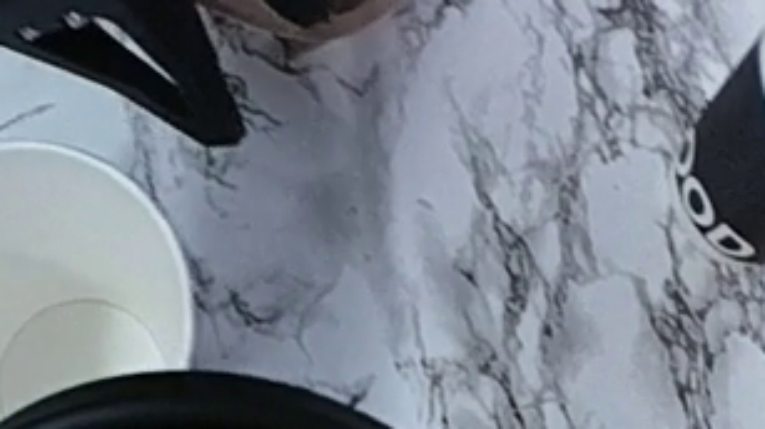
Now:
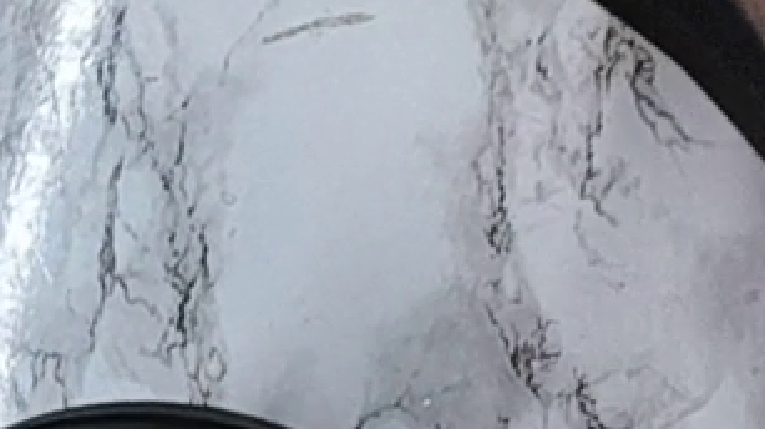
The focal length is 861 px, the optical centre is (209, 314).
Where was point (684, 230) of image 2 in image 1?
[286, 181]
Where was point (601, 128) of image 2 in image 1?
hidden
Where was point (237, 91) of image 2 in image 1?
out of view
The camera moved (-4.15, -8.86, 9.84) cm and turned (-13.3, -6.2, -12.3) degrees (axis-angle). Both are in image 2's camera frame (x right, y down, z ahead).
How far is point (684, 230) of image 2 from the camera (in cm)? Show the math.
Same point in image 1: (286, 181)
Lens distortion: too large to triangulate
Estimated depth: about 19.7 cm
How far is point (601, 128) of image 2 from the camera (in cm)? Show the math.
Same point in image 1: hidden, so can't triangulate
Estimated depth: about 19.9 cm
